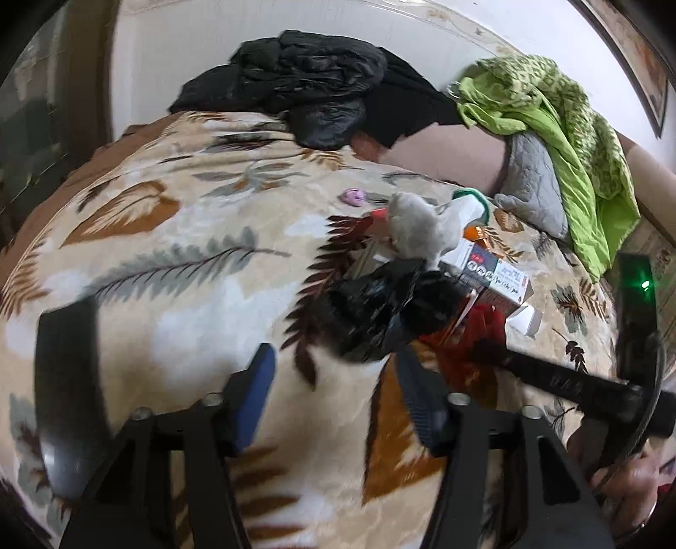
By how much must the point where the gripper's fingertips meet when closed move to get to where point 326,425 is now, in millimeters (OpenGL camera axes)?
(-6, -57, -17)

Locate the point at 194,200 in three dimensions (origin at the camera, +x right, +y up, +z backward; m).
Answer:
(-0.179, 0.102, -0.282)

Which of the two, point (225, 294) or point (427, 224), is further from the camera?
point (225, 294)

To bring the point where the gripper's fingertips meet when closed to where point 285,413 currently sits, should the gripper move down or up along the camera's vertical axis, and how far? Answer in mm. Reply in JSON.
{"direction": "down", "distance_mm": 48}

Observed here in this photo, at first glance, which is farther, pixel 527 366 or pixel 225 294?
pixel 225 294

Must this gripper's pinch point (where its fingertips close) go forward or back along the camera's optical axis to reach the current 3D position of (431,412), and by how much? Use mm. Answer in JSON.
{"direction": "back", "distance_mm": 60}

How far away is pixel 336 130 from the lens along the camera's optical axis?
0.49 metres

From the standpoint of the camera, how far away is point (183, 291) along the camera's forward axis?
0.19 meters

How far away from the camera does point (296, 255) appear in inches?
9.86

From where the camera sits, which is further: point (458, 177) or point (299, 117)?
point (458, 177)

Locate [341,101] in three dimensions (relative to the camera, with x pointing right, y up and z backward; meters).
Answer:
(0.011, 0.396, -0.474)

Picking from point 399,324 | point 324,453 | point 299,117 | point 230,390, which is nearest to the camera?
point 230,390

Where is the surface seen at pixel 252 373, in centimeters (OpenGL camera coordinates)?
(-3.0, -3.3, -8.7)

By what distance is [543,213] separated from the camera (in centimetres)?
51.8

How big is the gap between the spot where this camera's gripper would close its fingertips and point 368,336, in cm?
3.9

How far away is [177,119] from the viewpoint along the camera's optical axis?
427 mm

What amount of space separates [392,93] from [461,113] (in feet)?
0.70

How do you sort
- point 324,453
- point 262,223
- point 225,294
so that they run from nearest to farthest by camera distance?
point 324,453
point 225,294
point 262,223

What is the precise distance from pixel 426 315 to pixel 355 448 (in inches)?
3.89

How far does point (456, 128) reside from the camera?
56.5 centimetres

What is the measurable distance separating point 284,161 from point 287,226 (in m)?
0.22

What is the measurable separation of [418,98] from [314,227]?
0.54 m

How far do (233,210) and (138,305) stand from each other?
0.15 meters

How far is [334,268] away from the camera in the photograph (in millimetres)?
257

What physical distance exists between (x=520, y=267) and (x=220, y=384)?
18.76 inches

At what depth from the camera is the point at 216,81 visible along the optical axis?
449 millimetres

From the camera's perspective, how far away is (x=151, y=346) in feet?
0.49
